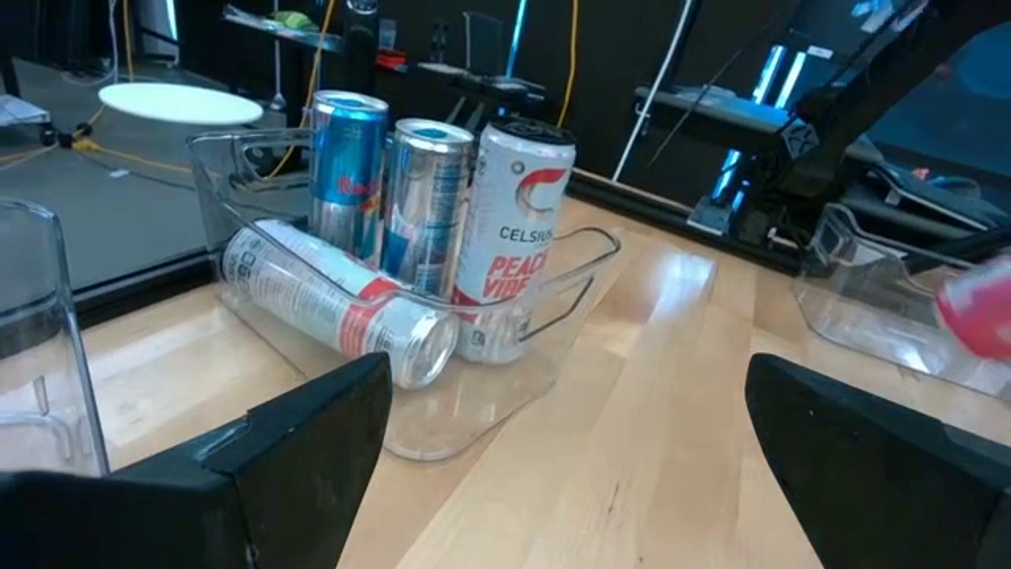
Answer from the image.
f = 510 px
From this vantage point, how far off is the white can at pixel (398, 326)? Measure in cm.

29.2 centimeters.

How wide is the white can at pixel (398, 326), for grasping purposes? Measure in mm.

53 millimeters.

